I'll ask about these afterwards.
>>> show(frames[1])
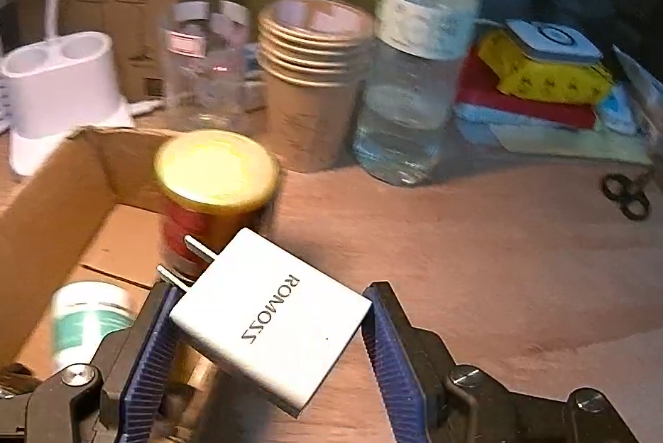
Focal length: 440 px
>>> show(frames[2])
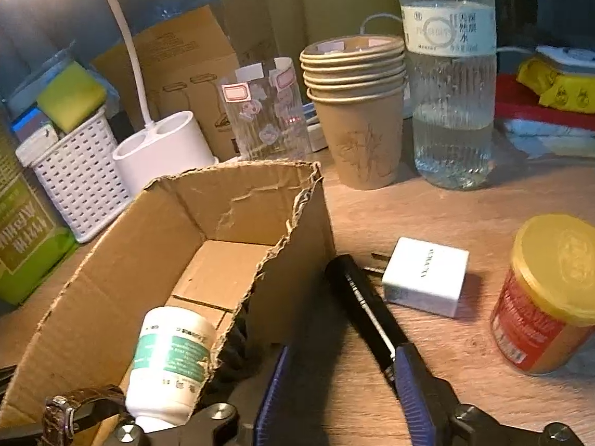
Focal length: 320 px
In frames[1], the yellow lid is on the left.
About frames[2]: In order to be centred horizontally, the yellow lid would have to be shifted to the left.
